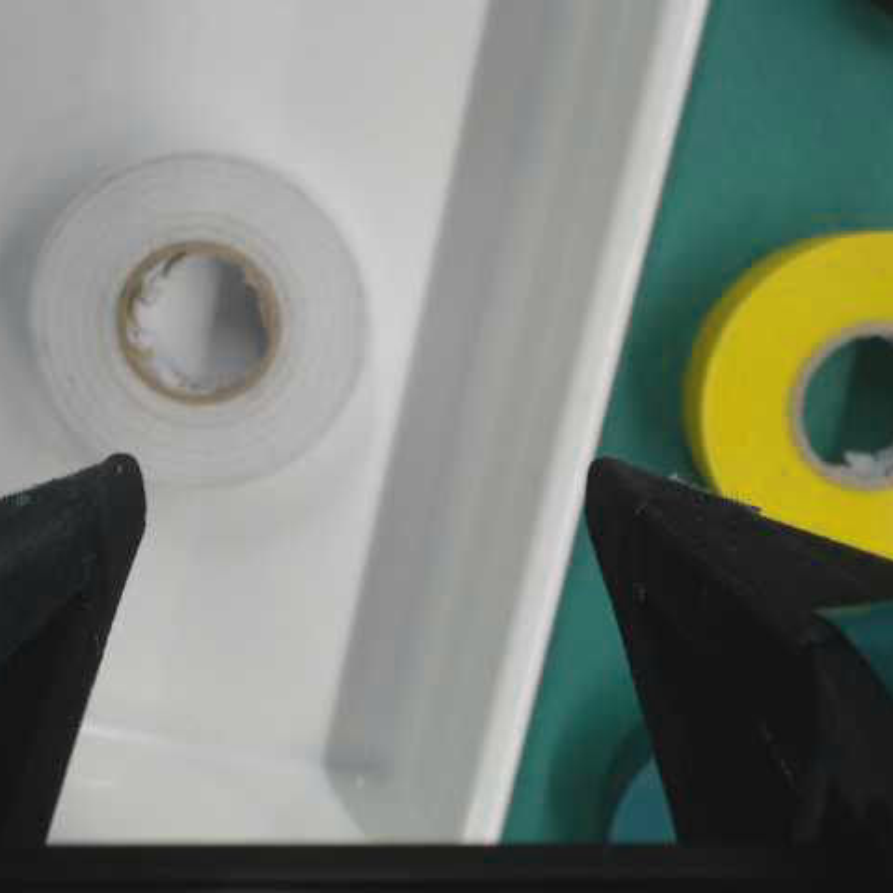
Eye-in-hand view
The tape seen at 201,324: how wide? Round it. Tell me briefly. Close to 3 inches.
